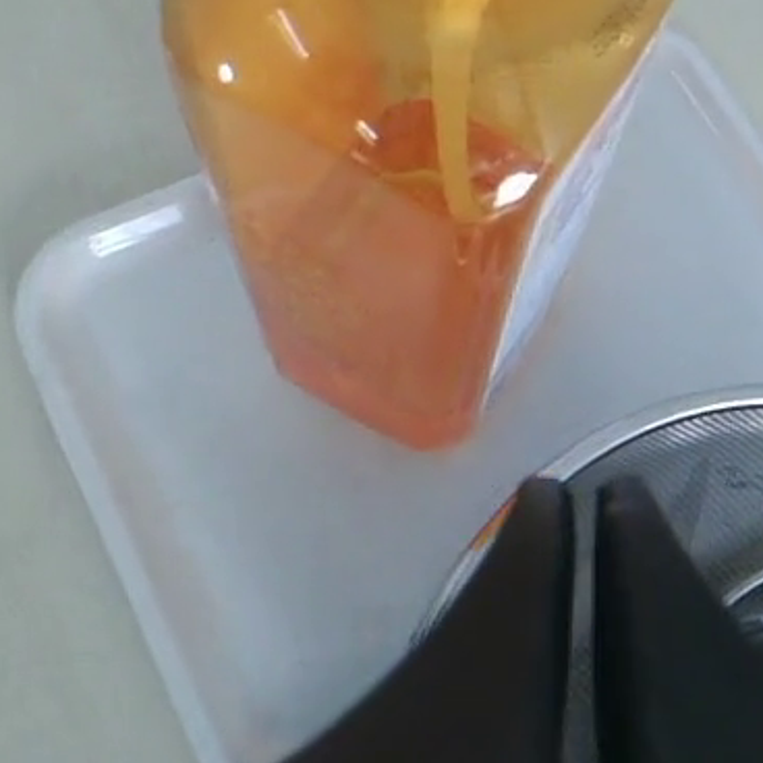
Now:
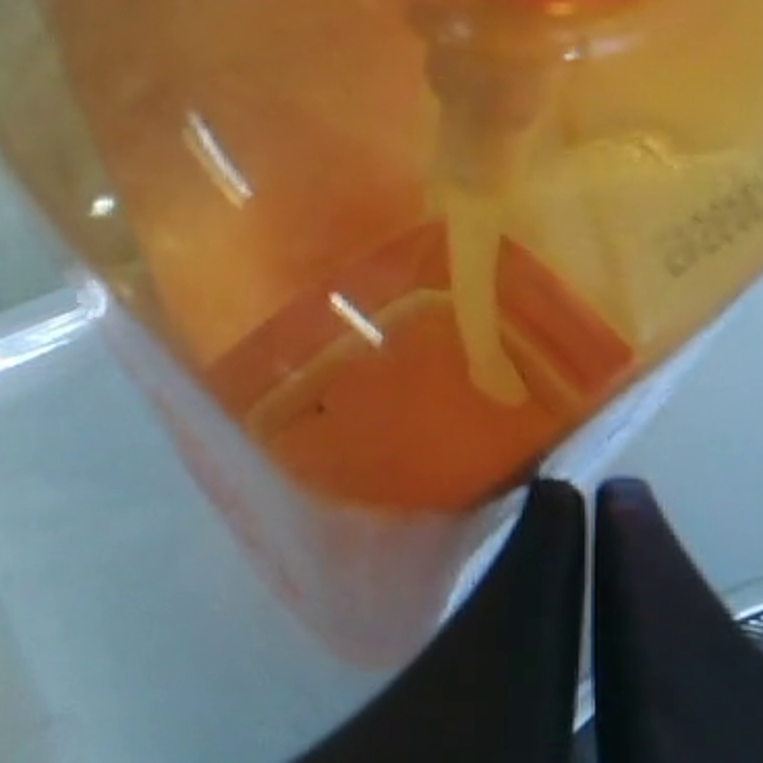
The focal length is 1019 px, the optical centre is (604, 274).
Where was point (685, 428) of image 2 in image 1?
[662, 308]
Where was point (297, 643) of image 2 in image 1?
[357, 457]
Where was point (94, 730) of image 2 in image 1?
[206, 512]
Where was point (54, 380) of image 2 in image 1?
[166, 254]
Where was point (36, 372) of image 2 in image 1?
[151, 248]
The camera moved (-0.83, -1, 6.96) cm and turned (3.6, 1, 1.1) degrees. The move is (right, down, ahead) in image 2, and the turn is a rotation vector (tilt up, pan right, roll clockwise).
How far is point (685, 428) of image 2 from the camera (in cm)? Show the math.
Match in image 1: (662, 308)
Lens distortion: small
With the camera's turn undone = (662, 308) rotated by (-3.6, -1, -1.1) degrees = (646, 371)
Shift in y = 371 - 428 = -57 px
Pixels from centre = 371 - 274 = 97 px
Depth = (focal length * move down - pixels from centre * move ahead) / shift = (1019 * (-1) - 97 * 6.96) / (-57) = (-1019 - 675.12) / (-57) = -1694.12 / (-57) = 29.7 cm
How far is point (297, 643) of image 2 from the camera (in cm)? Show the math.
Match in image 1: (357, 457)
Lens distortion: small
With the camera's turn undone = (357, 457) rotated by (-3.6, -1, -1.1) degrees = (339, 530)
Shift in y = 530 - 643 = -113 px
Pixels from centre = 530 - 274 = 256 px
Depth = (focal length * move down - pixels from centre * move ahead) / shift = (1019 * (-1) - 256 * 6.96) / (-113) = (-1019 - 1781.76) / (-113) = -2800.76 / (-113) = 24.8 cm
